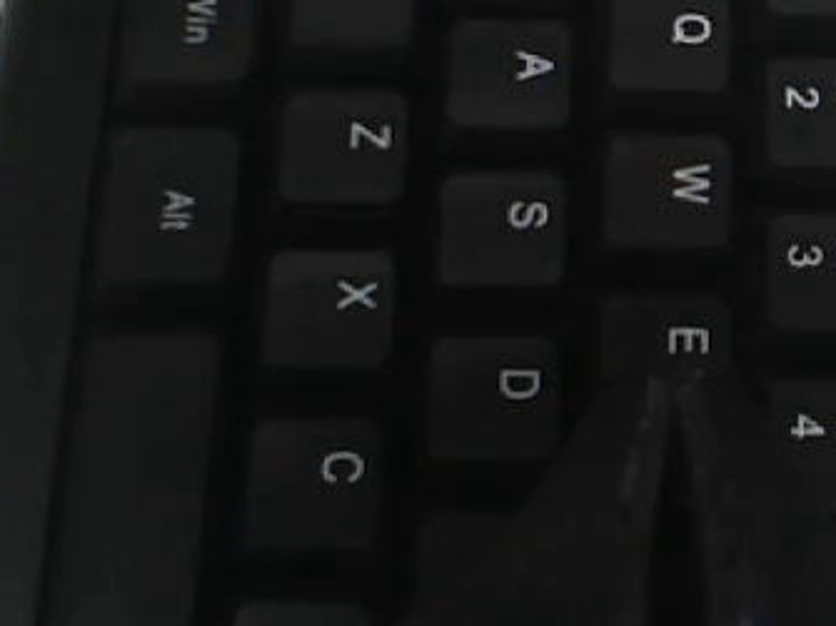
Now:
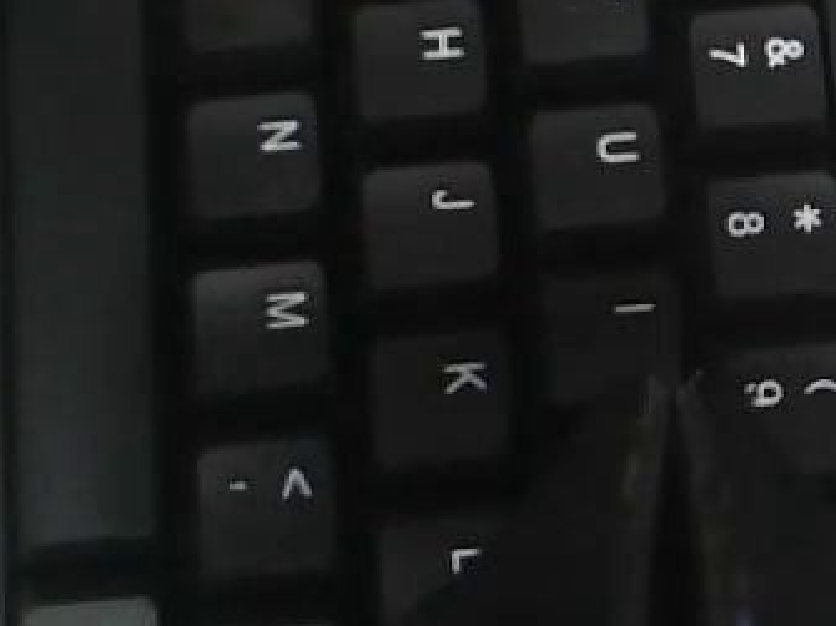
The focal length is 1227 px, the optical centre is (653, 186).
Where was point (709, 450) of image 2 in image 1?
on the gripper
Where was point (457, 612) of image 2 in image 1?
on the gripper
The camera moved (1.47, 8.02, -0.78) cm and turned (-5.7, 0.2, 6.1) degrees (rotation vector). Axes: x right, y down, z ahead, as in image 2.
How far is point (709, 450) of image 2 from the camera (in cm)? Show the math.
Same point in image 1: it moves with the camera, so can't triangulate
Depth ≈ 9.8 cm
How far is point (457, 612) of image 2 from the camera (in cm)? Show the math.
Same point in image 1: it moves with the camera, so can't triangulate
Depth ≈ 7.5 cm
